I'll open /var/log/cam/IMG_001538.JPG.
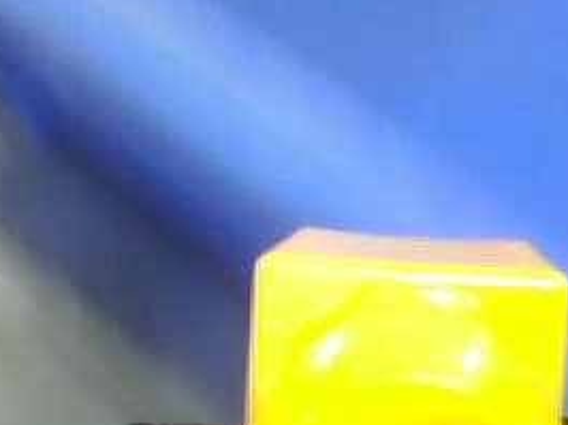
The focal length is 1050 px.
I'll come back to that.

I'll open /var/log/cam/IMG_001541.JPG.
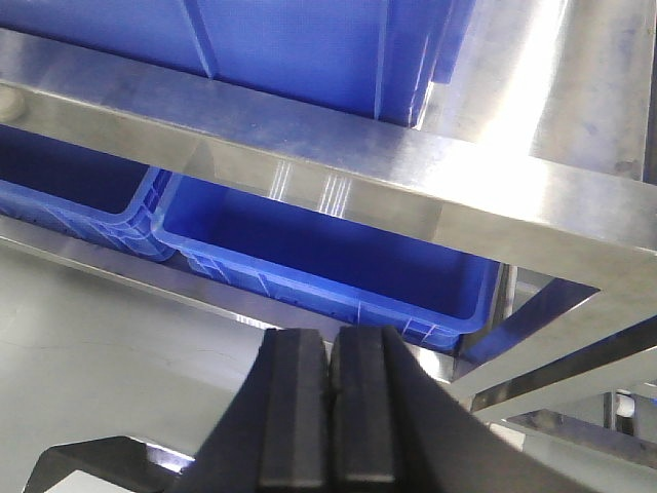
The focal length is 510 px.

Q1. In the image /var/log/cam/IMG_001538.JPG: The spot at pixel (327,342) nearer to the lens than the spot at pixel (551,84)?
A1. Yes.

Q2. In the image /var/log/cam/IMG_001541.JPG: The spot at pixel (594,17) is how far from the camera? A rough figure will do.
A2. Estimated at 34 centimeters.

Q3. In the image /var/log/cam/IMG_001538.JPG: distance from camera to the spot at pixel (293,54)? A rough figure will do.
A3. Around 39 centimeters.

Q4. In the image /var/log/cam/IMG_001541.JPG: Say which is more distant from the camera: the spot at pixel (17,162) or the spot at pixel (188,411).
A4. The spot at pixel (188,411) is the farther one.

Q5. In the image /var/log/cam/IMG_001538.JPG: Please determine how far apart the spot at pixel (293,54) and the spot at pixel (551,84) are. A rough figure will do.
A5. Best guess: 9 centimeters.

